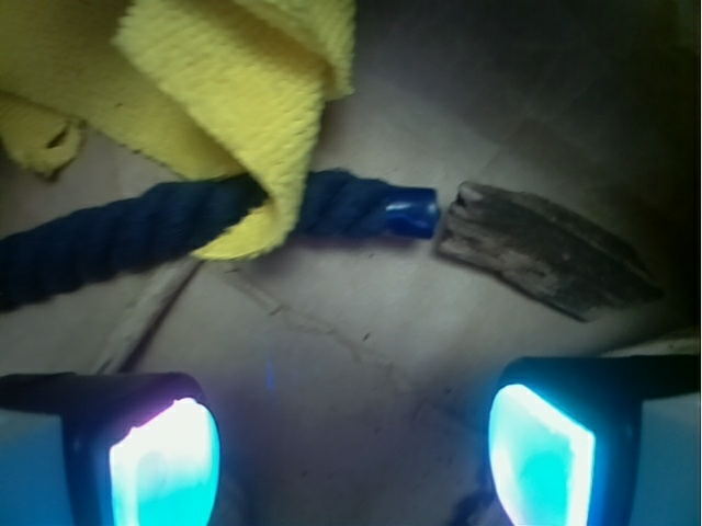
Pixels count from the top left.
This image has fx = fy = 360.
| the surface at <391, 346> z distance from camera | 0.101 m |
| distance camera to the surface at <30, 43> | 0.075 m |
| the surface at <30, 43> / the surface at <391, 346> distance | 0.118 m |
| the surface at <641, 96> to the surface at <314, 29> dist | 0.078 m |
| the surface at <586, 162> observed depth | 0.093 m |
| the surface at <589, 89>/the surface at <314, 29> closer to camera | The surface at <314, 29> |
